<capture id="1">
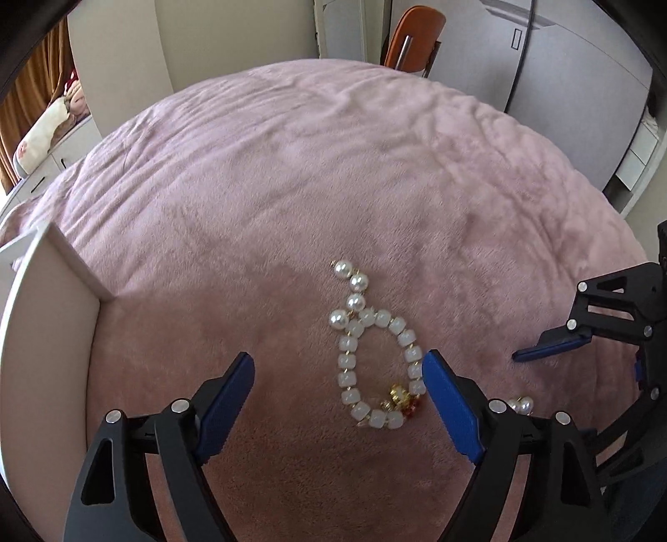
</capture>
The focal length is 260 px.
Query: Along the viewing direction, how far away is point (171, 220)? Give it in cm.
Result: ~19.2 centimetres
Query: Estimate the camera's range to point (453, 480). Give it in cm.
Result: ~11.2 centimetres
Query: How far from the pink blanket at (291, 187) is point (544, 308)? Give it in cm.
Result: ~23.3 centimetres
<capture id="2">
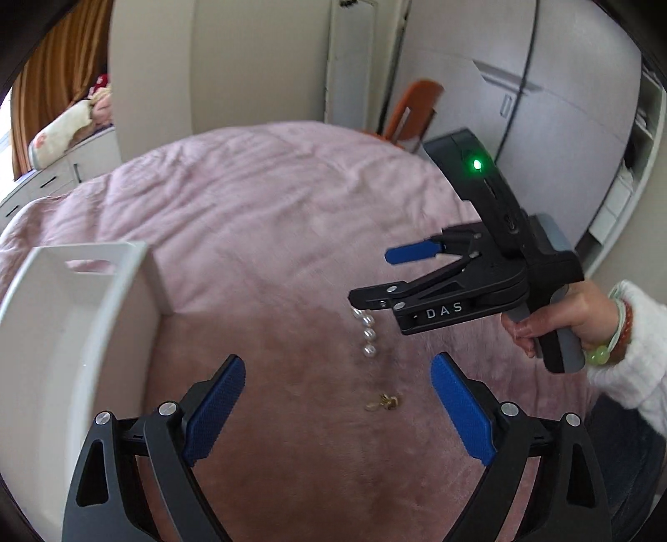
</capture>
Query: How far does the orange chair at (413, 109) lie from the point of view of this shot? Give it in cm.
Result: ~77.0 centimetres
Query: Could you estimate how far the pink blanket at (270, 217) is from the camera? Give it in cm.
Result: ~34.6 centimetres
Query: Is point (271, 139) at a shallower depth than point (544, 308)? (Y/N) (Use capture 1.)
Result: N
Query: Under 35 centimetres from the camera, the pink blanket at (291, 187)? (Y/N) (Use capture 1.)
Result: Y
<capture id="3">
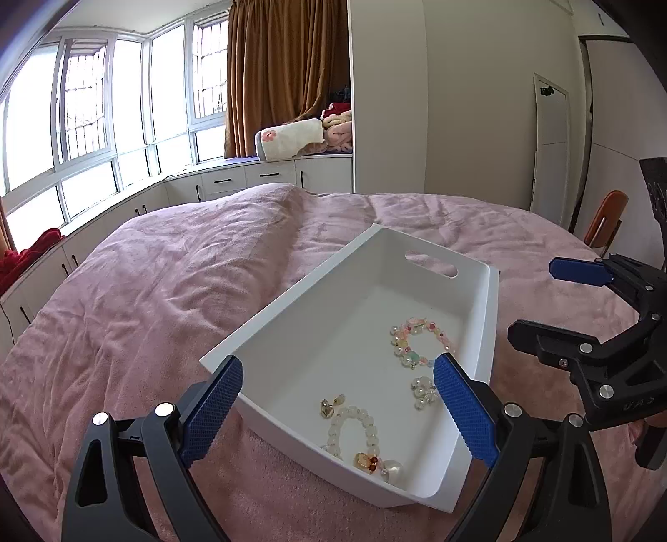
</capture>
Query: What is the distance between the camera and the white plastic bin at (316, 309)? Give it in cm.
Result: ~25.2 centimetres
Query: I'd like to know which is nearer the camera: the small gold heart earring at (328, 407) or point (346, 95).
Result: The small gold heart earring at (328, 407)
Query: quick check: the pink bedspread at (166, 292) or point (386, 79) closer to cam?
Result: The pink bedspread at (166, 292)
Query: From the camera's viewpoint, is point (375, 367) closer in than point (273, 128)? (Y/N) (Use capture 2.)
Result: Y
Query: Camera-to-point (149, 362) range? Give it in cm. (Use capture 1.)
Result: ~13.4 centimetres
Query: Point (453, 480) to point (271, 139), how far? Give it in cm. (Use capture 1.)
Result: ~34.6 centimetres
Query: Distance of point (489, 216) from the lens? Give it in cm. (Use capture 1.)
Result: ~19.4 centimetres
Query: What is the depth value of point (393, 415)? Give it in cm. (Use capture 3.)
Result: ~23.2 centimetres
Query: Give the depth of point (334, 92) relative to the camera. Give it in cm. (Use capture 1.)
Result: ~32.7 centimetres
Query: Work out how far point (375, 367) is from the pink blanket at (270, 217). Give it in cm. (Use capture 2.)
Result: ~24.5 centimetres
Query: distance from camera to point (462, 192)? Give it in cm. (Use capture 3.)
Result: ~134.1 centimetres
